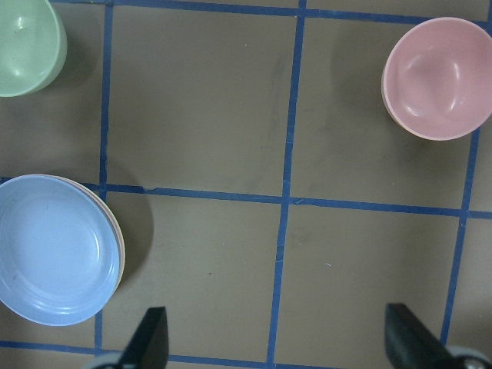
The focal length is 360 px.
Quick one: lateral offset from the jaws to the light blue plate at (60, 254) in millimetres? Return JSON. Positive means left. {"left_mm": 270}
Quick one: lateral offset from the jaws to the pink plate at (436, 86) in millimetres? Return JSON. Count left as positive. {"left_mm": -224}
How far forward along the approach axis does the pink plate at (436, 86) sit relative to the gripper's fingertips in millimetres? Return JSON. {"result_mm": 299}
